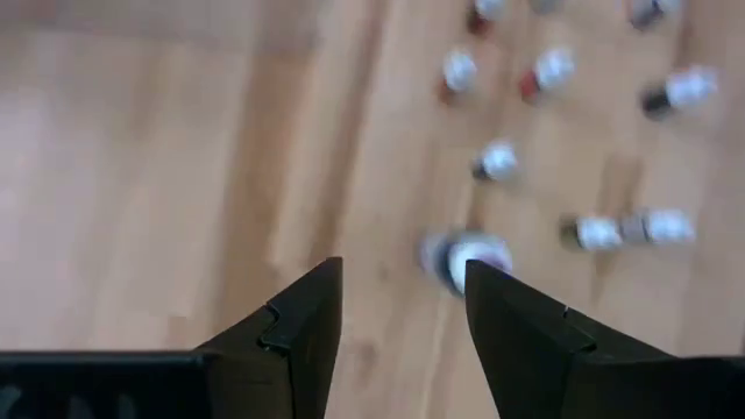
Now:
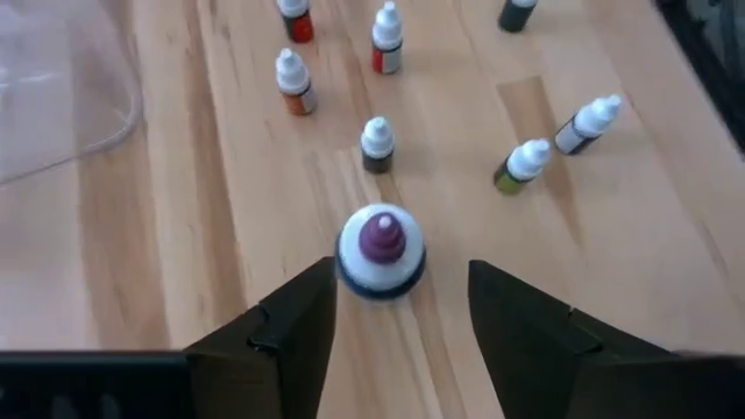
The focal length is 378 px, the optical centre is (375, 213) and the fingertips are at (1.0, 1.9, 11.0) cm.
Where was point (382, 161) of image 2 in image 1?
[488, 177]
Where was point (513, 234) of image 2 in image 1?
[550, 278]
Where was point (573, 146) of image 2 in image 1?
[635, 238]
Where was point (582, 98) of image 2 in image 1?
[663, 201]
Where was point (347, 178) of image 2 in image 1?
[453, 172]
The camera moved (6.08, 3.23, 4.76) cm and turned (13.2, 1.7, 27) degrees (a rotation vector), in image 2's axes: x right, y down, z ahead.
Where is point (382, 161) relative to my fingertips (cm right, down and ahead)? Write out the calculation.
Match in image 1: (488, 177)
Lens distortion: small
Without the rotation = (488, 177) rotated by (-13.2, -1.7, -27) degrees = (467, 217)
Disparity in x = 467 − 382 = 85 px
Pixels from centre = 467 − 375 = 92 px
Depth = (focal length × move right − pixels from centre × move ahead) / disparity = (378 × 6.08 − 92 × 4.76) / 85 = (2298.24 − 437.92) / 85 = 1860.32 / 85 = 21.9 cm
Right of the camera = (x − centre x) × depth / focal length = (382 − 375) × 21.9 / 378 = 0.4 cm
Down from the camera = (y − centre y) × depth / focal length = (161 − 213) × 21.9 / 378 = -3.0 cm
From the fingertips = (right, down, depth) − fingertips = (0.4, -3.0, 21.9) − (1.0, 1.9, 11.0) = (-0.6, -4.9, 10.9) cm
Is that point where the fingertips would close? no
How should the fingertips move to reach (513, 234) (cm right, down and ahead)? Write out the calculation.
Match in image 1: (550, 278)
Lens distortion: small
Without the rotation = (550, 278) rotated by (-13.2, -1.7, -27) degrees = (575, 278)
Disparity in x = 575 − 513 = 62 px
Pixels from centre = 575 − 375 = 200 px
Depth = (focal length × move right − pixels from centre × move ahead) / disparity = (378 × 6.08 − 200 × 4.76) / 62 = (2298.24 − 952) / 62 = 1346.24 / 62 = 21.7 cm
Right of the camera = (x − centre x) × depth / focal length = (513 − 375) × 21.7 / 378 = 7.9 cm
Down from the camera = (y − centre y) × depth / focal length = (234 − 213) × 21.7 / 378 = 1.2 cm
From the fingertips = (right, down, depth) − fingertips = (7.9, 1.2, 21.7) − (1.0, 1.9, 11.0) = (6.9, -0.7, 10.7) cm
Is that point where the fingertips would close? no
